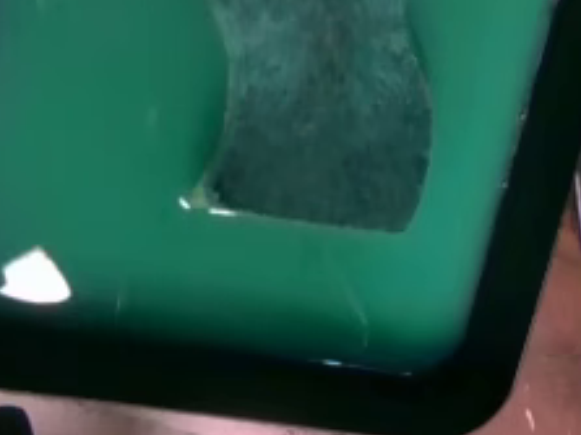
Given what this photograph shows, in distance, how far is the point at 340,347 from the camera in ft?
0.96

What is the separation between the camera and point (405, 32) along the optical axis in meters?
0.25

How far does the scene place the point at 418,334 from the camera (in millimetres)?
295

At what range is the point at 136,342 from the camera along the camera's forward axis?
28.3cm

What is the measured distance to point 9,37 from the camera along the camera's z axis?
0.25m

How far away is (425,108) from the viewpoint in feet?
0.84

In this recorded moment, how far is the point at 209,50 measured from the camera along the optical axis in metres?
0.26

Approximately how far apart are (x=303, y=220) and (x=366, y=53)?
0.172ft

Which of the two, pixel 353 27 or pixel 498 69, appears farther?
pixel 498 69

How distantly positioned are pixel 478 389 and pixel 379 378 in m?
0.03

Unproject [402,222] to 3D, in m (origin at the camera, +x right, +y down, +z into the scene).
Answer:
(0.035, 0.001, 0.258)

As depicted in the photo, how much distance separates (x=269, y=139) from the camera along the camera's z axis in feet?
0.81

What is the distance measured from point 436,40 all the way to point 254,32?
6.2 centimetres

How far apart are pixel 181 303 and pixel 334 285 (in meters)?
0.05

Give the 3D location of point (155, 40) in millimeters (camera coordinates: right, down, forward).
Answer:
(-40, -54, 258)

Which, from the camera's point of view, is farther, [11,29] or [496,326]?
[496,326]

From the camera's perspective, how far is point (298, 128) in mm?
246

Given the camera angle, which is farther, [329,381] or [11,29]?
[329,381]

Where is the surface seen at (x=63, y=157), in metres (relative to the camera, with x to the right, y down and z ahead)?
(-0.068, -0.019, 0.265)

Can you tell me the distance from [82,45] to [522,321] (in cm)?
16.2

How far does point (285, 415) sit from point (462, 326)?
7.1cm
